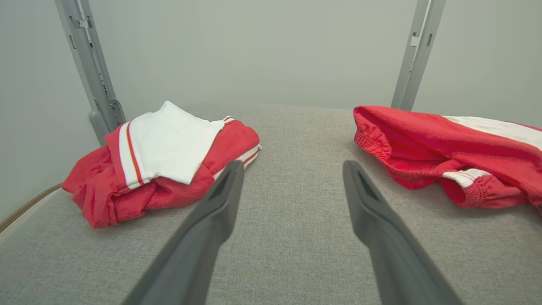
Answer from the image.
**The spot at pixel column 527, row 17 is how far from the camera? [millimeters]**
roughly 623mm

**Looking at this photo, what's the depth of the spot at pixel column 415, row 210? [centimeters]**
roughly 26.2cm

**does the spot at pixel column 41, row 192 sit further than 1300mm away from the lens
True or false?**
false

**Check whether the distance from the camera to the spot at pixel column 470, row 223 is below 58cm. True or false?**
true

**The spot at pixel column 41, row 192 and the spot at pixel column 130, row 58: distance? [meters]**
roughly 0.476m

